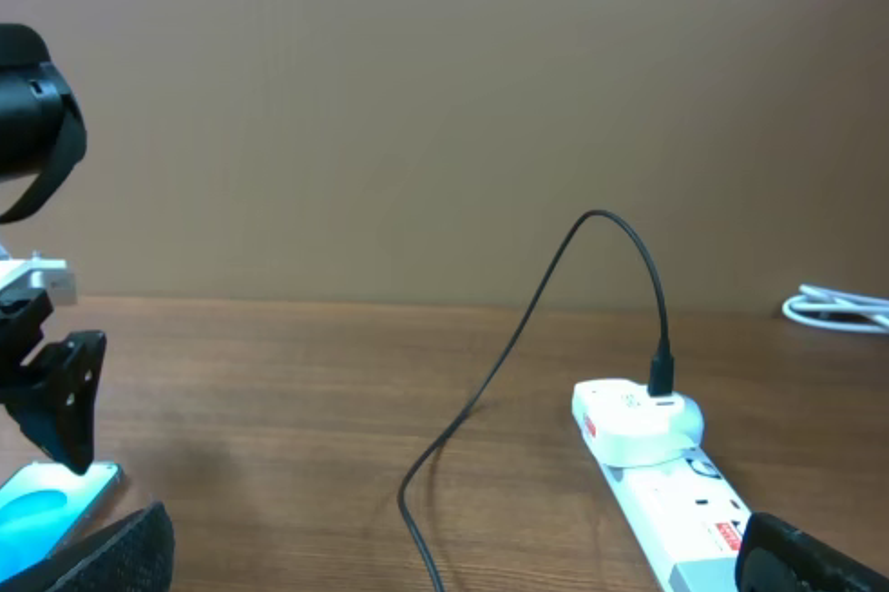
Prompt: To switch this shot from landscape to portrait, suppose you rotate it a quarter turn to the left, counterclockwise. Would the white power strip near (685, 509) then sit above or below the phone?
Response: above

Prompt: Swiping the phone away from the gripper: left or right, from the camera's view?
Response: left

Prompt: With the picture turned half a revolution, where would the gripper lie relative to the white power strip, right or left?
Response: right

